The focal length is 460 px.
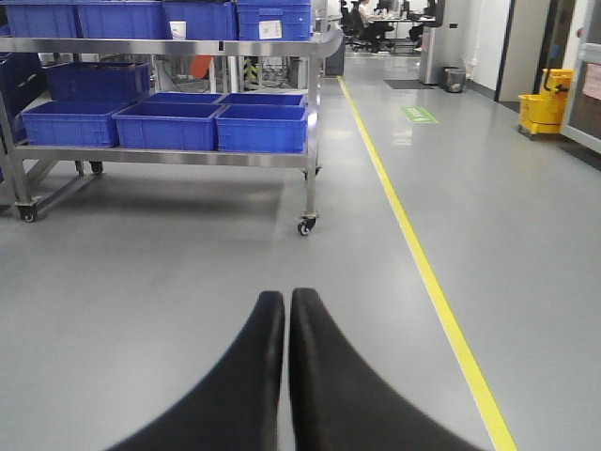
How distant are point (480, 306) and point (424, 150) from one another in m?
1.936

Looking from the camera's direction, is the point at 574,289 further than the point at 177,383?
Yes

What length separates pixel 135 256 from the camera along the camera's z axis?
6.671 ft

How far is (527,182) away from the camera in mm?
2901

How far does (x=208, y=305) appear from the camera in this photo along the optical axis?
1.707 metres

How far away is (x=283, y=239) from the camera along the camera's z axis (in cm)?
218.2

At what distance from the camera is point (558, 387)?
4.478 feet

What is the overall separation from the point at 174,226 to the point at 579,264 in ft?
6.046

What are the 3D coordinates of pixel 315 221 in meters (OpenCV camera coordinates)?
(0.121, 0.085, 2.351)

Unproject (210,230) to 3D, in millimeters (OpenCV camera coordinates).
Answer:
(-396, 127, 2260)

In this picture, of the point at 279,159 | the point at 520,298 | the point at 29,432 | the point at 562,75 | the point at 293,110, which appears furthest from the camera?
the point at 562,75

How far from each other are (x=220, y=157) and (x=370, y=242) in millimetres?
793

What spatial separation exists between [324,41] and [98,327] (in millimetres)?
1390

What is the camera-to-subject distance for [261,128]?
82.12 inches

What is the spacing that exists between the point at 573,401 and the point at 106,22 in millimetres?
2190

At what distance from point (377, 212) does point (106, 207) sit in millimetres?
1451

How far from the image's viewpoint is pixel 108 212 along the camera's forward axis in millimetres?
2436

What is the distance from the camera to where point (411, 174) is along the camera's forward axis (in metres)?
3.010

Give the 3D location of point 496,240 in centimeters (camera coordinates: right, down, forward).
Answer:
(96.2, 16.8, 220.8)

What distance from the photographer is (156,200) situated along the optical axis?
8.476 ft

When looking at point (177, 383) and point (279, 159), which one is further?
point (279, 159)

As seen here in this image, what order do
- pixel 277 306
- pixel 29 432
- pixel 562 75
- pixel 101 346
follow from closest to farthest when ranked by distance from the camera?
pixel 277 306
pixel 29 432
pixel 101 346
pixel 562 75
